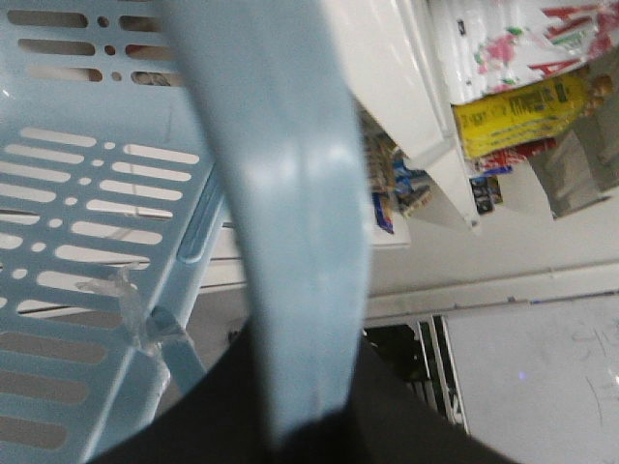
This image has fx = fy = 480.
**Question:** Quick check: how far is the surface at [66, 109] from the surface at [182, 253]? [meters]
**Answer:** 0.157

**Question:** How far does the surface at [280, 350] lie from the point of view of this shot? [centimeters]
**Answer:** 8.9

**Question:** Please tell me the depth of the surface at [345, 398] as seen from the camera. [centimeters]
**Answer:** 7.4

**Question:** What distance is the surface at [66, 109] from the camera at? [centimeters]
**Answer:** 34.2

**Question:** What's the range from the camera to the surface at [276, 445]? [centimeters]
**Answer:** 6.2

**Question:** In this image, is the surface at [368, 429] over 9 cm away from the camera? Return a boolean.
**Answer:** false

